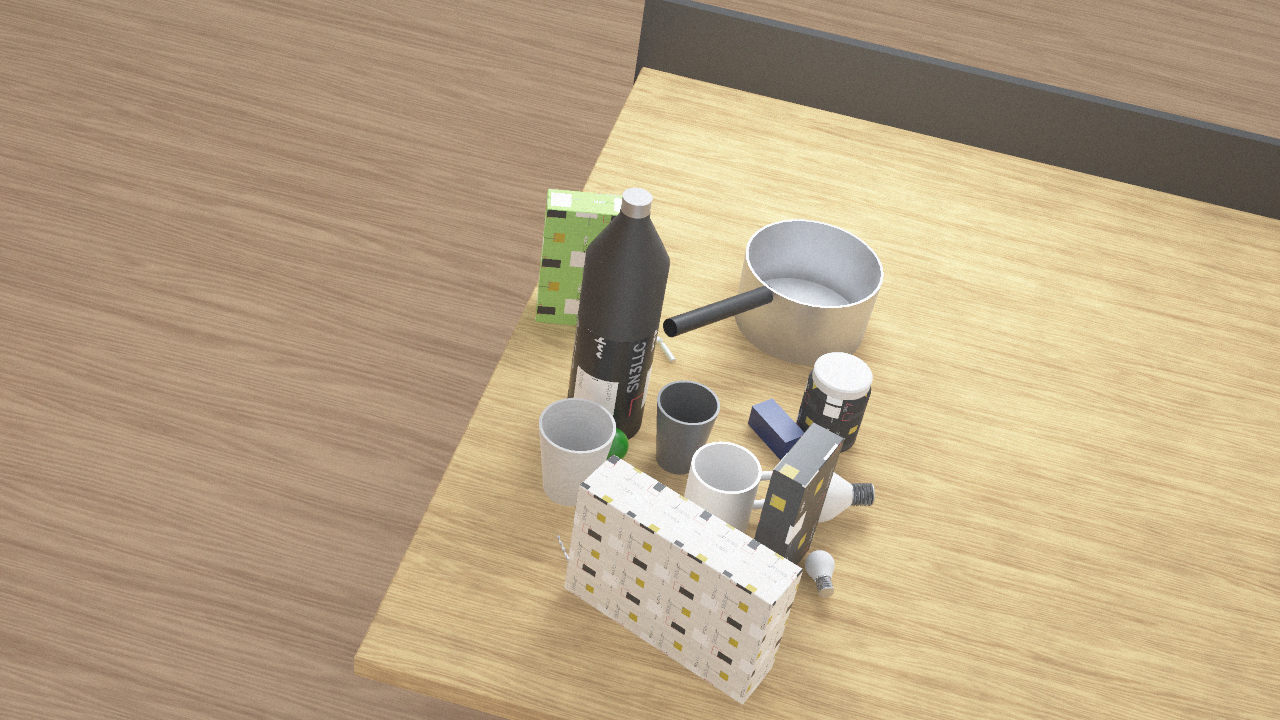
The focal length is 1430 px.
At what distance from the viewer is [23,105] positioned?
3.410 metres

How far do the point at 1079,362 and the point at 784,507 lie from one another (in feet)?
2.010

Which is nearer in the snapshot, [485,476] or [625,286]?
[625,286]

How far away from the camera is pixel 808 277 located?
6.098ft

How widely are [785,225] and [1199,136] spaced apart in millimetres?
693

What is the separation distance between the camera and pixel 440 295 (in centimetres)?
309.5

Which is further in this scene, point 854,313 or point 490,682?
point 854,313

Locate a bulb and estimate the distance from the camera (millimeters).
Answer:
(821, 571), 1475 millimeters

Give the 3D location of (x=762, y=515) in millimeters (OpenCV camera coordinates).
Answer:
(121, 153, 1413)

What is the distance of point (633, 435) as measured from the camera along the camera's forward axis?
1618 millimetres

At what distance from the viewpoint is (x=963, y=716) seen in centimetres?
139.5

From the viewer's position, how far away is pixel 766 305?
1711 mm

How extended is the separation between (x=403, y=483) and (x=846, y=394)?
1.316 m

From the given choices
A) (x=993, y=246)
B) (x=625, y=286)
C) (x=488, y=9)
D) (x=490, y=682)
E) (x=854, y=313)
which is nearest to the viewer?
(x=490, y=682)

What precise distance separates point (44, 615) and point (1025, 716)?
1.677 m

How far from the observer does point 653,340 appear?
5.015 feet

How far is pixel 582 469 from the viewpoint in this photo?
1.481 metres

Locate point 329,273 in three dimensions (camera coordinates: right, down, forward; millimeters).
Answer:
(-672, -187, 3102)
